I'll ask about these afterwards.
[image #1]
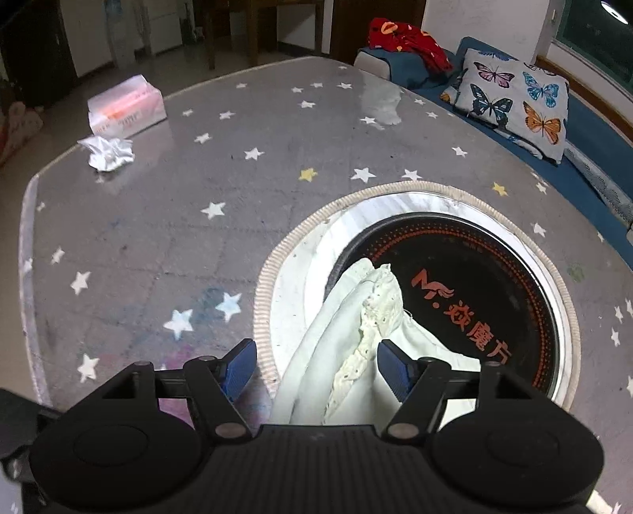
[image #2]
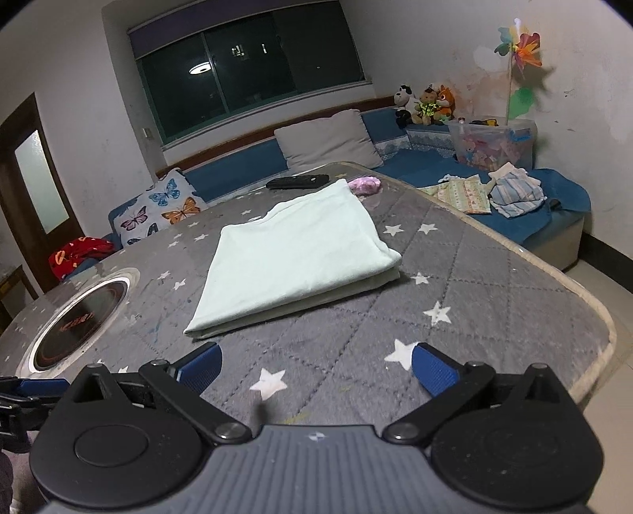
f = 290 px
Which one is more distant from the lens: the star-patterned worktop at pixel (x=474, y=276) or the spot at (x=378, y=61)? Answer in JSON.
{"answer": "spot at (x=378, y=61)"}

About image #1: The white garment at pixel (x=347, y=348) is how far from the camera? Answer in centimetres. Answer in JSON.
{"answer_cm": 16.0}

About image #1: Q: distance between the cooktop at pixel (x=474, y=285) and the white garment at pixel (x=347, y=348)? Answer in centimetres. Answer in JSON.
{"answer_cm": 16.2}

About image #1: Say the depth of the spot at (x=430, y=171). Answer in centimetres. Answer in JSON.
{"answer_cm": 33.1}

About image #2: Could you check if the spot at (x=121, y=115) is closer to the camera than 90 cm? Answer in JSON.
{"answer": false}

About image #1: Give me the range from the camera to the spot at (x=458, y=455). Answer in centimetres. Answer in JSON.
{"answer_cm": 4.7}

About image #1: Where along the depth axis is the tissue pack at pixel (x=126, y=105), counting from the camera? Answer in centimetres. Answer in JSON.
{"answer_cm": 32.2}

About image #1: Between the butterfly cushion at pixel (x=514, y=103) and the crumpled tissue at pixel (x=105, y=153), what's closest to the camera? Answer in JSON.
{"answer": "crumpled tissue"}

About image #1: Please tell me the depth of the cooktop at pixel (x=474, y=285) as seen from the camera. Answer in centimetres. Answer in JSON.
{"answer_cm": 24.9}

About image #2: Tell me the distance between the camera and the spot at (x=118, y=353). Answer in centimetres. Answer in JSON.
{"answer_cm": 25.8}

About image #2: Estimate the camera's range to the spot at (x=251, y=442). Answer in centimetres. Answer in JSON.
{"answer_cm": 5.4}

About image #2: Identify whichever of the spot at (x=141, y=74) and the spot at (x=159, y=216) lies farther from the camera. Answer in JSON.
{"answer": "spot at (x=141, y=74)"}

